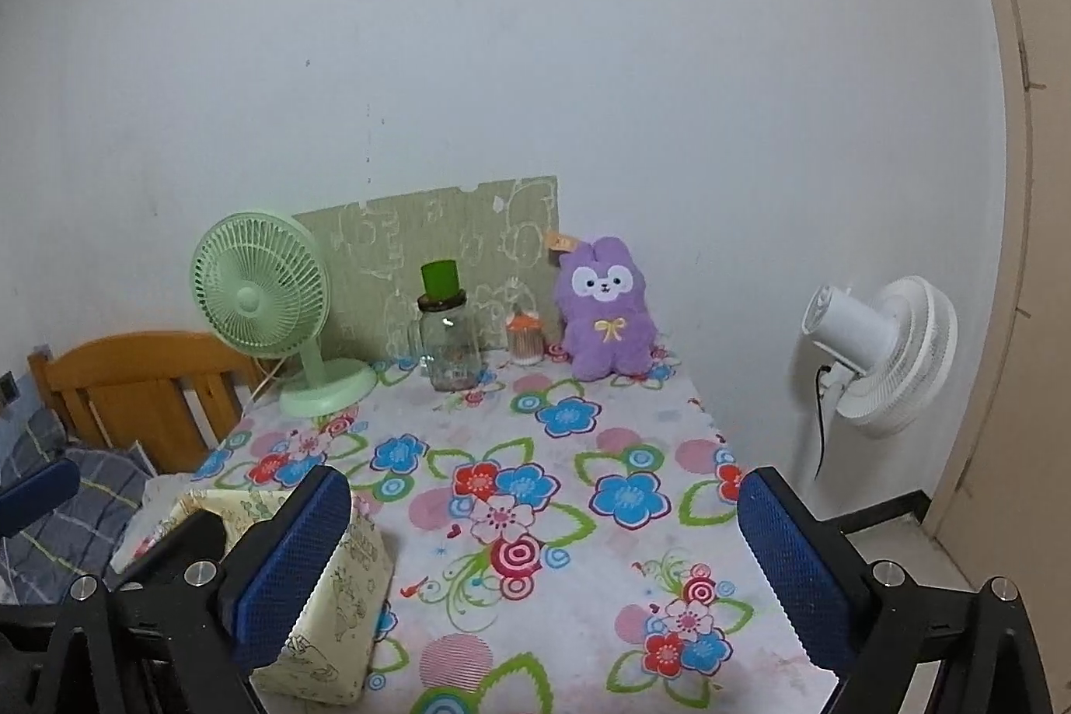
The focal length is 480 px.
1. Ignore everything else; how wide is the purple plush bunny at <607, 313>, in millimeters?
132
